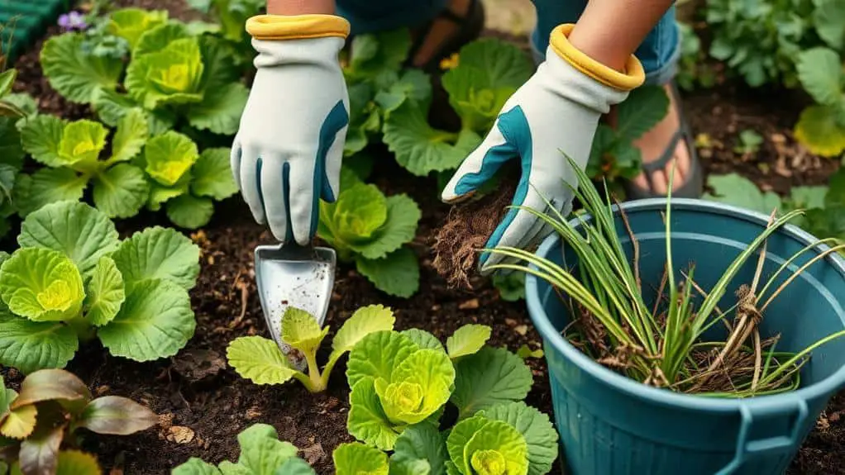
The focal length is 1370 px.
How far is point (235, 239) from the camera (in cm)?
145.0
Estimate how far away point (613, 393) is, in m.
1.074
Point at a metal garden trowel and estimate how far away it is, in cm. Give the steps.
Location: (294, 286)
Edges: (289, 358), (298, 245)
Span in pixels = sqrt((298 - 289)^2 + (358 - 245)^2) = 113 px
Actual span ≈ 11.0 cm
Distance = focal length * actual span / span in pixels = 1370 * 11.0 / 113 = 133.4 cm
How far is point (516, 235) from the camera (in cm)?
122.6
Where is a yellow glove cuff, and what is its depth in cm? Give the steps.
Location: (297, 27)
Edges: (246, 27), (348, 26)
Span in pixels = sqrt((348 - 246)^2 + (27 - 26)^2) = 102 px
Actual span ≈ 9.2 cm
Distance = focal length * actual span / span in pixels = 1370 * 9.2 / 102 = 123.6 cm
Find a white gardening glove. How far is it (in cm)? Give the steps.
Location: (543, 140)
Edges: (481, 273), (590, 58)
Span in pixels = sqrt((590 - 481)^2 + (273 - 58)^2) = 241 px
Actual span ≈ 21.5 cm
Distance = focal length * actual span / span in pixels = 1370 * 21.5 / 241 = 122.2 cm
